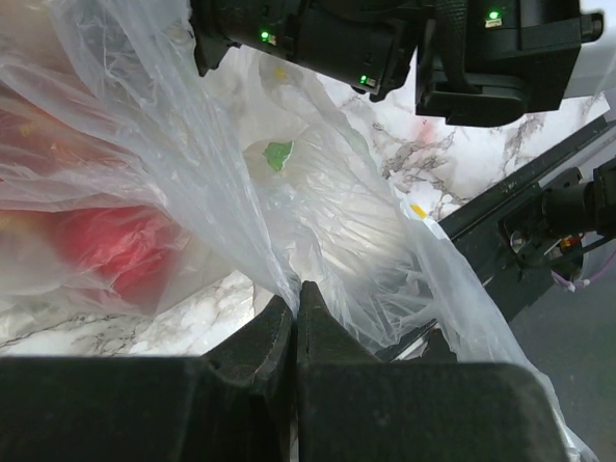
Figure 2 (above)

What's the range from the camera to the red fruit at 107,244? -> 11.2 inches.
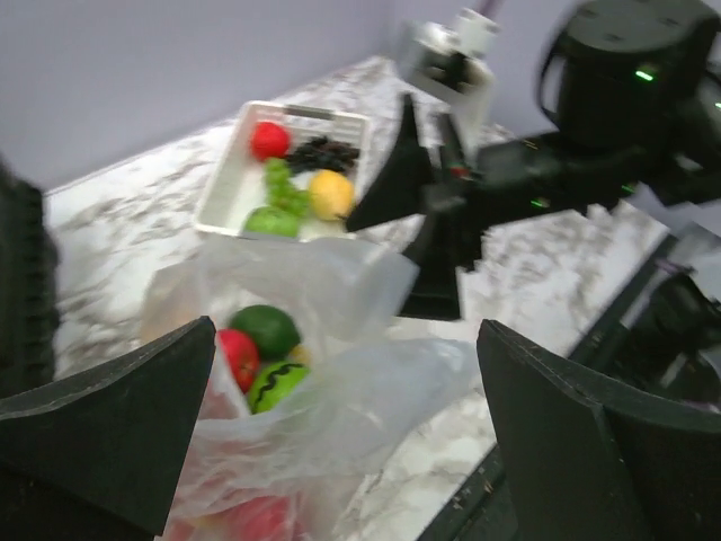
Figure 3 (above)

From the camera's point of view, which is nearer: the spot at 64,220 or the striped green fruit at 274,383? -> The striped green fruit at 274,383.
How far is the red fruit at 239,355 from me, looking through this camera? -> 17.4 inches.
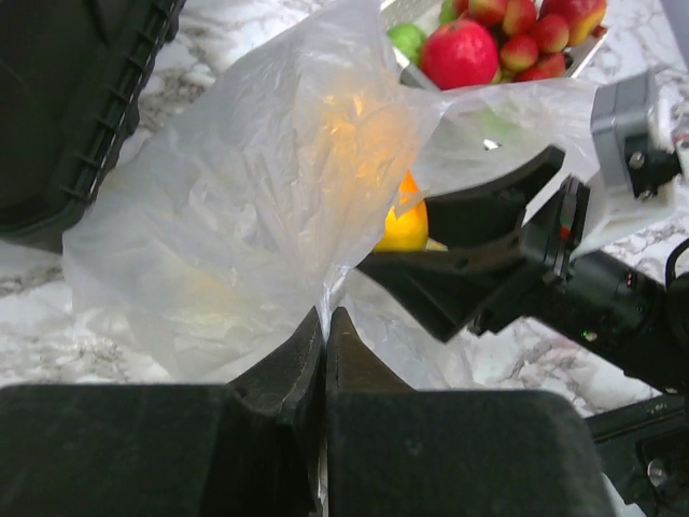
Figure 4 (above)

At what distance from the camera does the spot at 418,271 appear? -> 10.0 inches.
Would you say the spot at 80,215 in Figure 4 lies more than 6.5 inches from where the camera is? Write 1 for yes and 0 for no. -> 1
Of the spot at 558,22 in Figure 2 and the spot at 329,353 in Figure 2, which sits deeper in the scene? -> The spot at 558,22 in Figure 2.
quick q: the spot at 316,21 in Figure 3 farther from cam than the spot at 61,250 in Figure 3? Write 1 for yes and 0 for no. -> 1
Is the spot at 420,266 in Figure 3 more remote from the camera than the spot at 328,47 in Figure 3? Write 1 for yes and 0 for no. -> 0
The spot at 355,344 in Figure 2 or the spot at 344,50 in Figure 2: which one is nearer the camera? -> The spot at 355,344 in Figure 2.
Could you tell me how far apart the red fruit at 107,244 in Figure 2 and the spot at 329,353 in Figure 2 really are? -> 9.9 inches.
